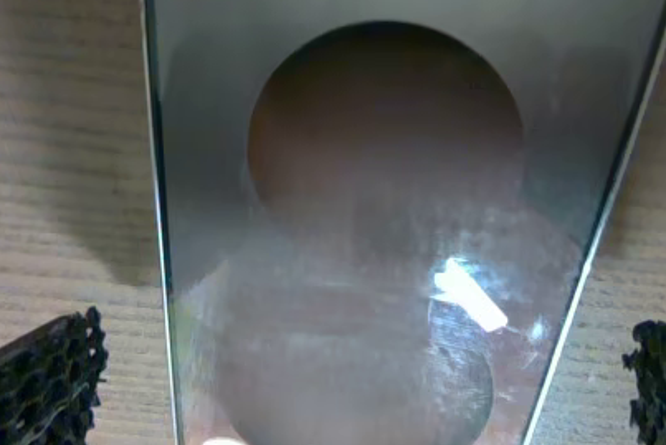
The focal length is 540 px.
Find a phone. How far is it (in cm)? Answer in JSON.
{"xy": [410, 12], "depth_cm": 8.5}
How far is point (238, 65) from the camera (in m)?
0.09
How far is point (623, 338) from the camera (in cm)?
11.6
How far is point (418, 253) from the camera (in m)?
0.10
